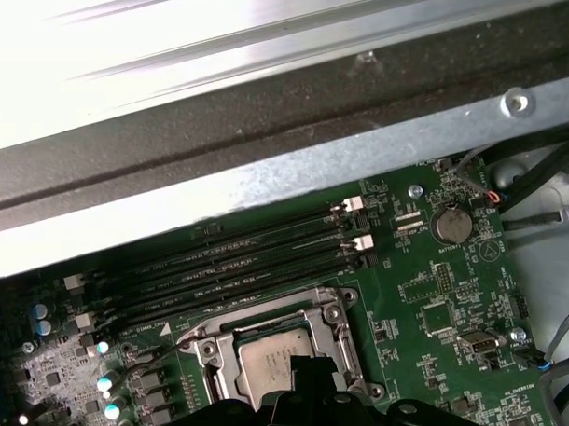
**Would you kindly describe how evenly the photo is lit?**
The lighting is uneven, with the metal at the top left washed out by glare and the lower areas darker.

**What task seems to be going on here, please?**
Working on a computer's insides

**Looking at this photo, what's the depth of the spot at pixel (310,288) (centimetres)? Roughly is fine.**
20

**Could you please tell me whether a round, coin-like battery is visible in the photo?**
Yes, it is.

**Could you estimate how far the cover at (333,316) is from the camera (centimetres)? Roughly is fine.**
20

